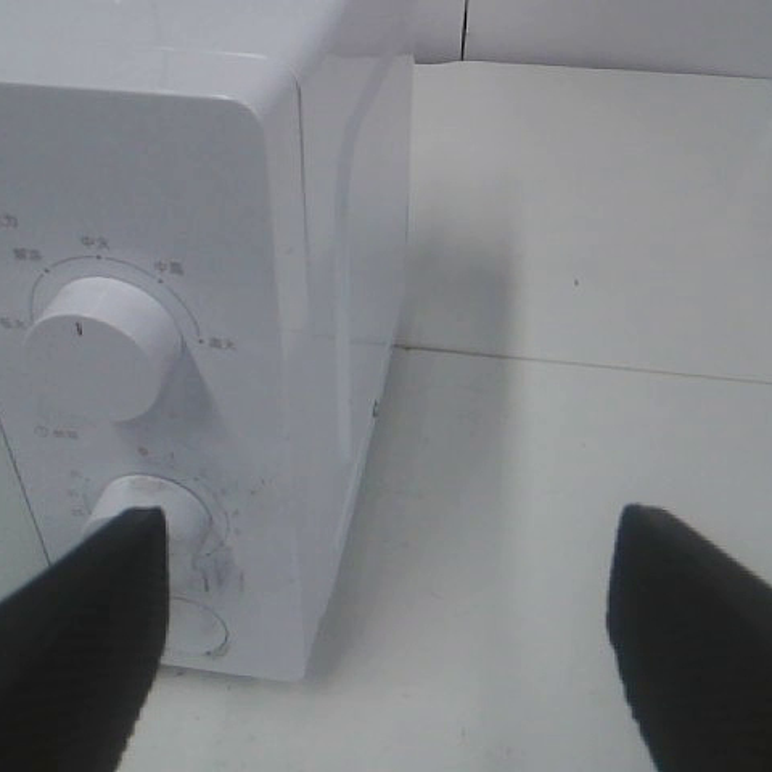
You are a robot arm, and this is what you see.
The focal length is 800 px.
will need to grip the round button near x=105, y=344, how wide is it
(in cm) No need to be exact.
3 centimetres or so.
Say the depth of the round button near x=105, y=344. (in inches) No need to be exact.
It's about 8 inches away.
